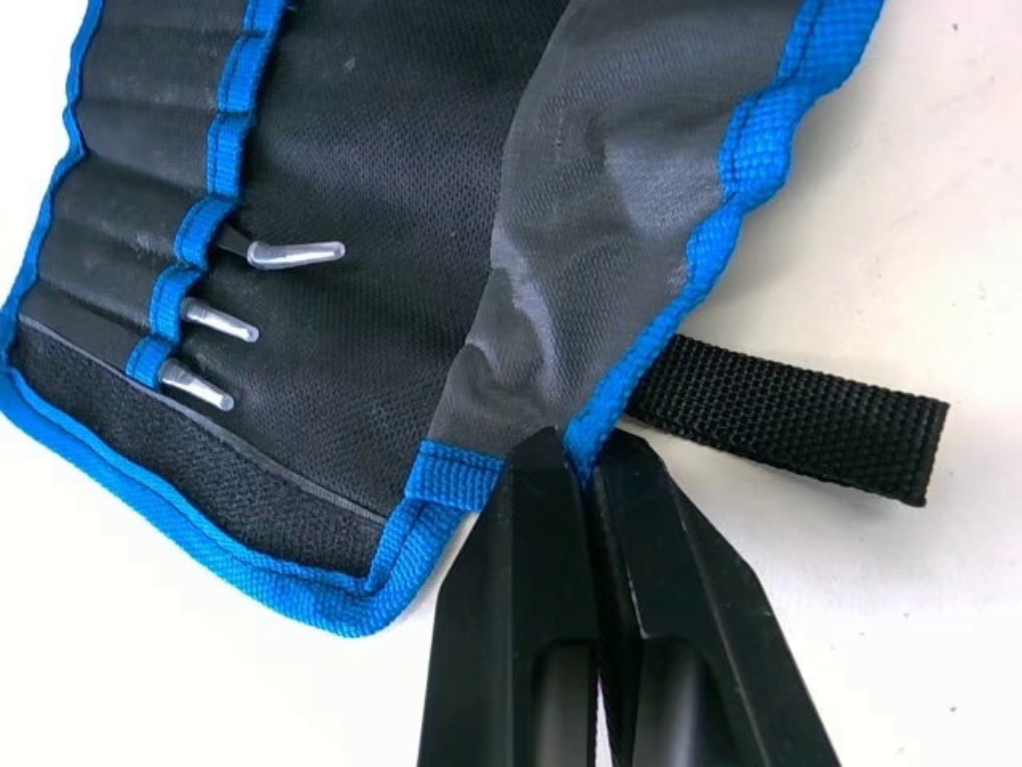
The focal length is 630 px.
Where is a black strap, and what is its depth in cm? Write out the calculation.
Position in the image: (799, 419)
Endpoints: (773, 466), (799, 368)
Span in pixels = sqrt((799 - 773)**2 + (466 - 368)**2) = 101 px
Real span ~ 1.5 cm
Depth = focal length * real span / span in pixels = 630 * 1.5 / 101 = 9.4 cm
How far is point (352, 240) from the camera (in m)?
0.132
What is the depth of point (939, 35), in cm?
9.6
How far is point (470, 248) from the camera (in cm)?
11.9
